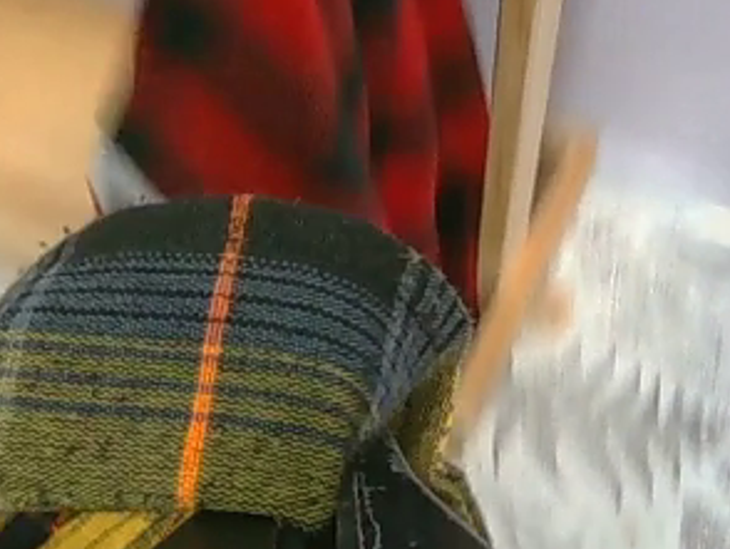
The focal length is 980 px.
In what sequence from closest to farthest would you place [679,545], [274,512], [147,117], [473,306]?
[274,512] < [147,117] < [679,545] < [473,306]

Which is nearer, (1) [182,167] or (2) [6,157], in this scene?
(1) [182,167]

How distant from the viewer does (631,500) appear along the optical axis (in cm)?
56.4

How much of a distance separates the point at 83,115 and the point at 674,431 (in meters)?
0.500

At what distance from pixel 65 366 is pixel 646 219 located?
0.626 meters

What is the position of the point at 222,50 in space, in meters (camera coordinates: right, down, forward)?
(-0.035, -0.054, 0.235)

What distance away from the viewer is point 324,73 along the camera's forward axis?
241 mm

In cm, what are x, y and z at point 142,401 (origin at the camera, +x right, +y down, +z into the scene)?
(-2.4, 1.4, 10.4)

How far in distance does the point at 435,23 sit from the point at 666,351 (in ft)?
0.845

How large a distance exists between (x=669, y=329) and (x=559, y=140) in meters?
0.146

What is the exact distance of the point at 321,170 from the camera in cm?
26.3

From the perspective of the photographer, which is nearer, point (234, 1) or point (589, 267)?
point (234, 1)

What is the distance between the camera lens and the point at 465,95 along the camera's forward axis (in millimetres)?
556

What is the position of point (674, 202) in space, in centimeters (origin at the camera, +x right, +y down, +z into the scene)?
(21.9, -5.1, 69.6)

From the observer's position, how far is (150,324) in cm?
10.9

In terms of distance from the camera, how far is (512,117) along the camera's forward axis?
48.8 cm

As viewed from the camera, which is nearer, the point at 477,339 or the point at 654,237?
the point at 477,339

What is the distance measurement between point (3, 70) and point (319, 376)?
0.780 meters

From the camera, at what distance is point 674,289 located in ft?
2.137

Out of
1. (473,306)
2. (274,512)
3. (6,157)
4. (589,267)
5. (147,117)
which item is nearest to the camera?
(274,512)

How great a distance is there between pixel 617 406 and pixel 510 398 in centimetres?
6.5

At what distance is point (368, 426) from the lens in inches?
4.34

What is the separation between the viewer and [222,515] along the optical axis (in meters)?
0.095
